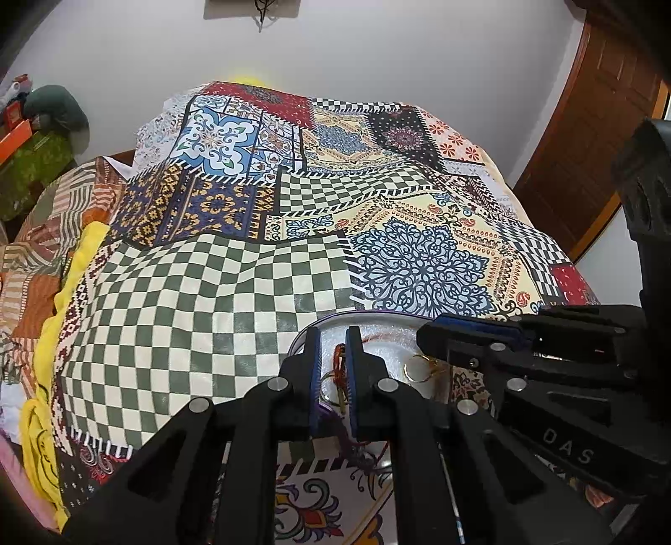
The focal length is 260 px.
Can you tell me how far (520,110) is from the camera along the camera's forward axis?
122.2 cm

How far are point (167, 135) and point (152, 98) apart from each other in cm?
98.0

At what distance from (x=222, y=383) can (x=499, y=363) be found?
14.9 centimetres

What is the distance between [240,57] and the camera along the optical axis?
31.18 inches

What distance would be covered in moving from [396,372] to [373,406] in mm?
77

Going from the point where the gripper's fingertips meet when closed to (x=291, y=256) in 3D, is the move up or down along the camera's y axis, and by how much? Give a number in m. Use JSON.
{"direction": "up", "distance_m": 0.046}

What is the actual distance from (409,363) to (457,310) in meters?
0.073

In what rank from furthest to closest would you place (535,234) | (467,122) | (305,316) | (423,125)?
1. (467,122)
2. (423,125)
3. (535,234)
4. (305,316)

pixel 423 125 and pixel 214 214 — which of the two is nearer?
pixel 214 214

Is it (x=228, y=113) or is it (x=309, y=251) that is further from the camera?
(x=228, y=113)

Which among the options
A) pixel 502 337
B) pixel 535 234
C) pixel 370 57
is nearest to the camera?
pixel 502 337

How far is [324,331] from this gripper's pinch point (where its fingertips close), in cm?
2.8

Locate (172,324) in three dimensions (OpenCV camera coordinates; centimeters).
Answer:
(-11.0, 3.6, 14.5)

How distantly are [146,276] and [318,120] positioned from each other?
1.628ft

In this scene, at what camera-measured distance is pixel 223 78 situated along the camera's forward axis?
84.9cm

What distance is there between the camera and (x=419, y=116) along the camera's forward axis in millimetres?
561

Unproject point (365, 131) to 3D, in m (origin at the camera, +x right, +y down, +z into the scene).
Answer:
(0.067, -0.324, 0.538)

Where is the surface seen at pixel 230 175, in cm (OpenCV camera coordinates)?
(-14.1, -12.6, 30.6)

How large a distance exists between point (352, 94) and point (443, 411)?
4.518ft

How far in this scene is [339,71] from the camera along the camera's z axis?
3.172ft

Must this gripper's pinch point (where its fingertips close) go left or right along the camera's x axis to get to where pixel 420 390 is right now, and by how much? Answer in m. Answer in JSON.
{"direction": "right", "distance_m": 0.051}

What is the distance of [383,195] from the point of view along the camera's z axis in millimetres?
285

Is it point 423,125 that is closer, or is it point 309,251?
point 309,251

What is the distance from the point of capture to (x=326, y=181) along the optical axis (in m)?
0.358

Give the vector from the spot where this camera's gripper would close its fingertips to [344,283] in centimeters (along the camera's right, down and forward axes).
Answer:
(0.7, -2.5, 6.4)

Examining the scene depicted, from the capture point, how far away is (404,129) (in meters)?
0.545

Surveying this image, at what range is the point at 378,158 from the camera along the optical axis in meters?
0.420
